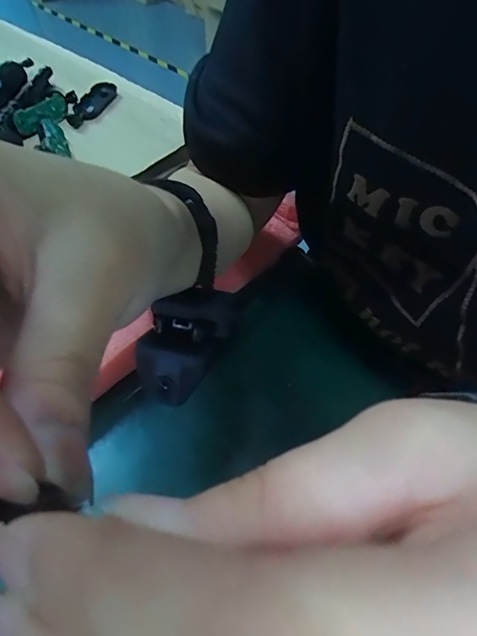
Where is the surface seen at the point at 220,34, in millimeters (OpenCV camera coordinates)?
(-10, -164, 261)

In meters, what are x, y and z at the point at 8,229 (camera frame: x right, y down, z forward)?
(-0.046, -0.018, 0.091)

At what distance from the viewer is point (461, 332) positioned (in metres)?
0.234

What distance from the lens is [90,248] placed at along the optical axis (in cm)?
9.6

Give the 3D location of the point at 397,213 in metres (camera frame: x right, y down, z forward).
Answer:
(0.080, -0.053, 0.229)

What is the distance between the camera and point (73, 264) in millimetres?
94

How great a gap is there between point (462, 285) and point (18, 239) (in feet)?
0.686

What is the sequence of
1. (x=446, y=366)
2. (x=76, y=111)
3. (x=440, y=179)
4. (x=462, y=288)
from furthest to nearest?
(x=76, y=111), (x=446, y=366), (x=462, y=288), (x=440, y=179)

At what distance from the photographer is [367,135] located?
0.213 meters

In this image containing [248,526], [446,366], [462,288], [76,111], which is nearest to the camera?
[248,526]

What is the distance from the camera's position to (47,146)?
0.295 metres

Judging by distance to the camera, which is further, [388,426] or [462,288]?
[462,288]

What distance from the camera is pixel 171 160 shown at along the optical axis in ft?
1.073

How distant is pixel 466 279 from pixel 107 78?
1.008 feet

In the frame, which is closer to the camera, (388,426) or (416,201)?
(388,426)

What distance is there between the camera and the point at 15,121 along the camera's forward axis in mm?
312

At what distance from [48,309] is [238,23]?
23.8 cm

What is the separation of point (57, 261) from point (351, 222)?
0.195 m

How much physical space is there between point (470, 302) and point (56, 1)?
244.0 cm

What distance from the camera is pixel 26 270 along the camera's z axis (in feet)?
0.304

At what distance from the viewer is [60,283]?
0.302 ft

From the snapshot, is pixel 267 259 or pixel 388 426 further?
pixel 267 259

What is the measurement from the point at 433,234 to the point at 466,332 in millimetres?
54
